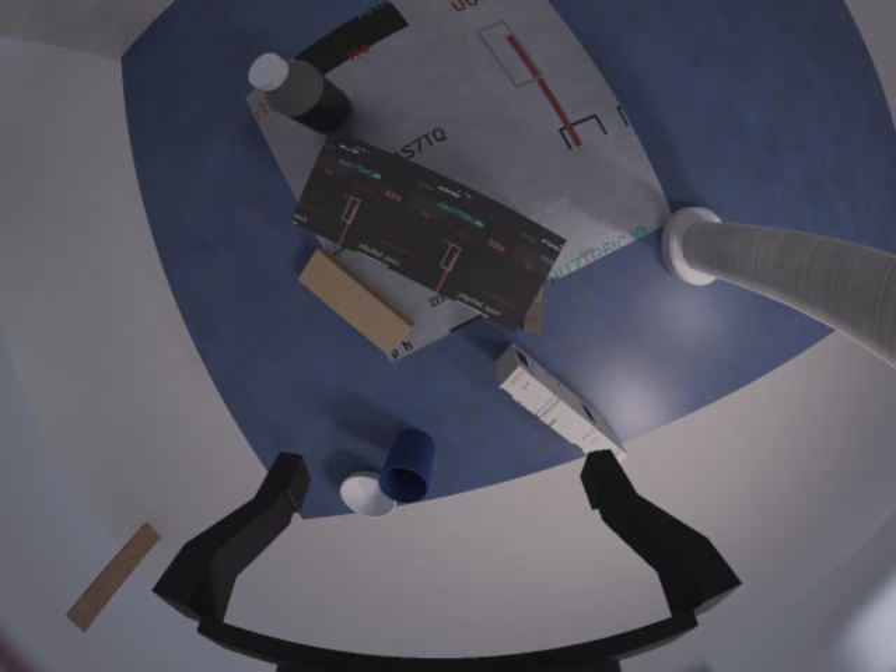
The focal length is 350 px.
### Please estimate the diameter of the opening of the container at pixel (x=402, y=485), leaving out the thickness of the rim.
5.5 cm.

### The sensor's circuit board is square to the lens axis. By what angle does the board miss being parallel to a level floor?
18°.

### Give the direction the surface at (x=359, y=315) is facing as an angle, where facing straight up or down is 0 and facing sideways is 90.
0°.

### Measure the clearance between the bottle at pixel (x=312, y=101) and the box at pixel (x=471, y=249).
4.8 cm.

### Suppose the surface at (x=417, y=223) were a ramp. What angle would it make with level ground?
0°.

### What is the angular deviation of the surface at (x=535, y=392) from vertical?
89°.

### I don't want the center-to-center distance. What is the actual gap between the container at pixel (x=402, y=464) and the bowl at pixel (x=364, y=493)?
3.0 cm.

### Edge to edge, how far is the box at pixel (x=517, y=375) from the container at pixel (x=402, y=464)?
12.9 cm.

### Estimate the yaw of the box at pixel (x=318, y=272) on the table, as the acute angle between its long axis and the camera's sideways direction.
40°.

